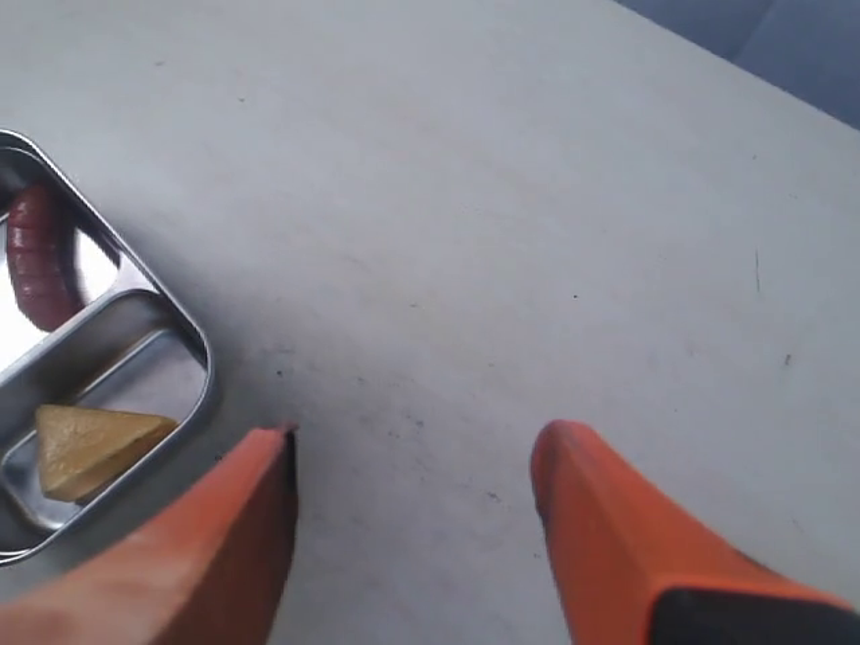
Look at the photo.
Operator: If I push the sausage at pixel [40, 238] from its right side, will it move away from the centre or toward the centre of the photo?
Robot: Away from the centre.
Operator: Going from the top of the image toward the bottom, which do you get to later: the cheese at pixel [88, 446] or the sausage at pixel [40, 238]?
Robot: The cheese.
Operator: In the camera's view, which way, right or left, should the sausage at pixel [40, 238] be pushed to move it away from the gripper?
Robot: Left.
